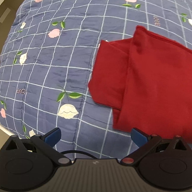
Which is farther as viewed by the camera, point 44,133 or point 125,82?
point 44,133

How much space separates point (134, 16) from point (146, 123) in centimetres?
32.6

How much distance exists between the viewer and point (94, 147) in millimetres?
261

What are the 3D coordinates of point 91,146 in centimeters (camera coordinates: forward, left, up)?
(26.3, 1.3, -13.0)

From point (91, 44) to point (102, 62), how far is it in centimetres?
8.2

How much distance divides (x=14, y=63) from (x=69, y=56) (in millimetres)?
265

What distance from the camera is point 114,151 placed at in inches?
9.89

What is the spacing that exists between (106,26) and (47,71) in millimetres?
229

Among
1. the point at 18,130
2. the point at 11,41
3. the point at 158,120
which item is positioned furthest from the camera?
the point at 11,41

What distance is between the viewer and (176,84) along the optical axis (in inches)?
8.35

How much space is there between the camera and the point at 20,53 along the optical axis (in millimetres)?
347

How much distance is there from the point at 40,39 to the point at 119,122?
1.283 feet

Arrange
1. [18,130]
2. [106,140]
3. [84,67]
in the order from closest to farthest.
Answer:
[106,140] < [84,67] < [18,130]

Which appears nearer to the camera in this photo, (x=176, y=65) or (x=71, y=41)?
(x=176, y=65)

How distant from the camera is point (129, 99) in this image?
0.727ft

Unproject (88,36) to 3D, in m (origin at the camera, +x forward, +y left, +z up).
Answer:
(0.293, 0.023, 0.178)

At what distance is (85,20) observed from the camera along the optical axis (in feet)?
0.991

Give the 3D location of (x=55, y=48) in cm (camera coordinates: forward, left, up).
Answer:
(31.2, 12.9, 15.5)

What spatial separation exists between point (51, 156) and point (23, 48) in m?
0.458

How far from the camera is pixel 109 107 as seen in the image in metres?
0.264

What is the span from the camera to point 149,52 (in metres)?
0.233

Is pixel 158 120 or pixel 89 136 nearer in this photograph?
pixel 158 120

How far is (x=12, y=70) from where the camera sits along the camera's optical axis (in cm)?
34.7
